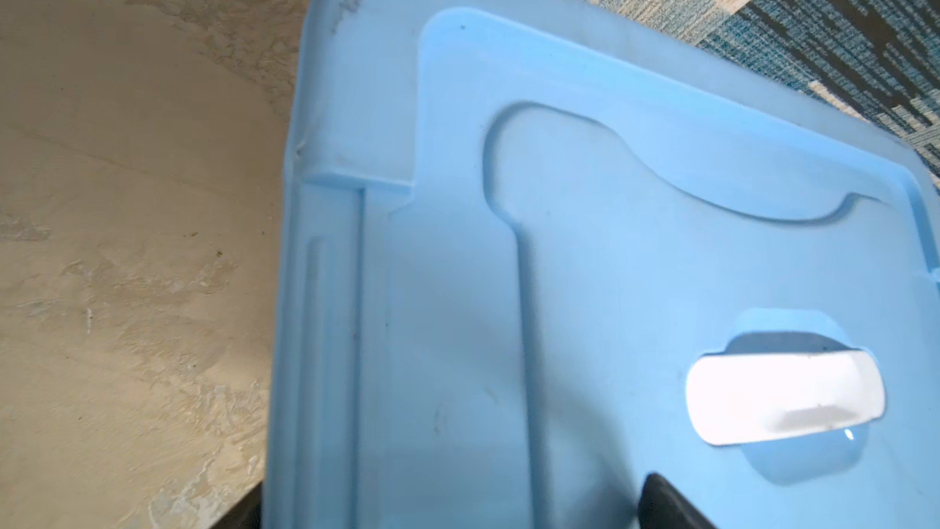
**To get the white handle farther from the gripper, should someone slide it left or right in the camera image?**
Right

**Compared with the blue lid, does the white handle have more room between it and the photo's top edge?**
Yes

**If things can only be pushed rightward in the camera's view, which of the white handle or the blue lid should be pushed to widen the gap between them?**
The white handle

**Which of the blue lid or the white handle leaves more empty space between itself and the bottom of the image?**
The blue lid

